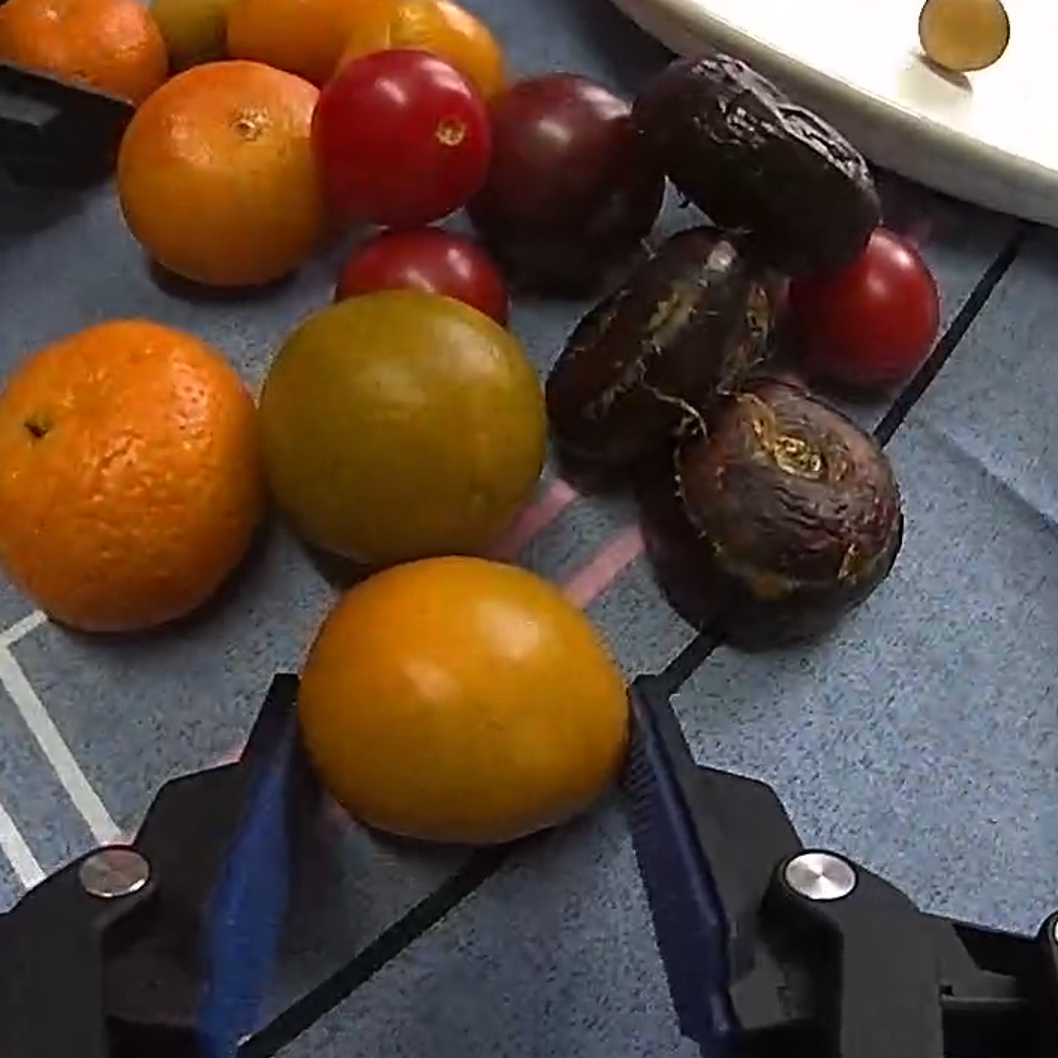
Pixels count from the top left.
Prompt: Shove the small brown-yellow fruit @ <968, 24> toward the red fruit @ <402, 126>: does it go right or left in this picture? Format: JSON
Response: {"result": "left"}

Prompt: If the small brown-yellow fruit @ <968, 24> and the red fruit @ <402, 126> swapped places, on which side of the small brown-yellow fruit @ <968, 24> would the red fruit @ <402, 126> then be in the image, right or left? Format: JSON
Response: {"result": "right"}

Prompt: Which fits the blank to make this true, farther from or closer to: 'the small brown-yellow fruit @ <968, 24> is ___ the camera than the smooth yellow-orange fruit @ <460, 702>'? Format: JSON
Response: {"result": "farther from"}

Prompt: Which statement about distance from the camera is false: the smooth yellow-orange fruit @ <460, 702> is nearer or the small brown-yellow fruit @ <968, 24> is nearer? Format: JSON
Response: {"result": "the small brown-yellow fruit is nearer"}

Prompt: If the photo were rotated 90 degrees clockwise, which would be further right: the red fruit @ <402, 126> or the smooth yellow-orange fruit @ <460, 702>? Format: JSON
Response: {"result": "the red fruit"}

